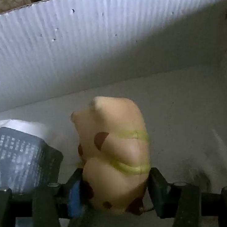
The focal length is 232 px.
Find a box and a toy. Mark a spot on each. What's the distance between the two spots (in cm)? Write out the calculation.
Box: at (88, 36), depth ≈ 15.3 cm
Toy: at (116, 150), depth ≈ 12.8 cm
Gap in the image plane ≈ 7.7 cm
Depth gap = 15.3 − 12.8 = 2.5 cm
Distance = √(gap in the image plane² + depth gap²) = √(7.7² + 2.5²) = 8.1 cm
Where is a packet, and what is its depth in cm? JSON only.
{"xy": [18, 157], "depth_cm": 13.1}
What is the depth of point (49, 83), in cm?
18.5
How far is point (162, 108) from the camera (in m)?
0.208
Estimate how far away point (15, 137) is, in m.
0.134
